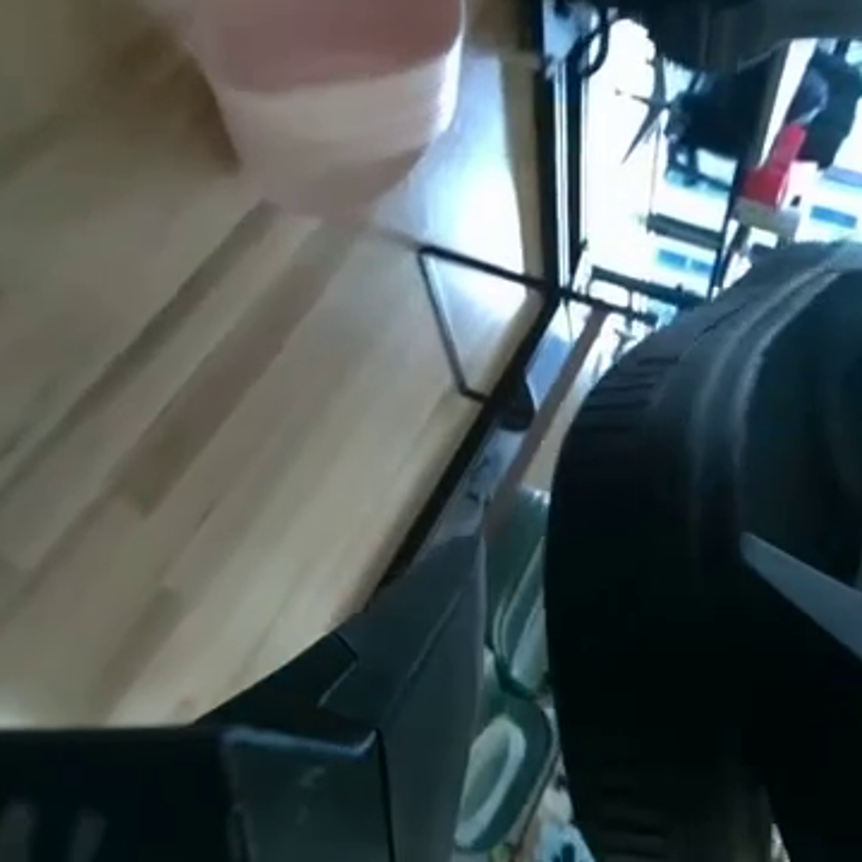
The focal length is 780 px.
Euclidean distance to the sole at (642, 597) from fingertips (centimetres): 2.1
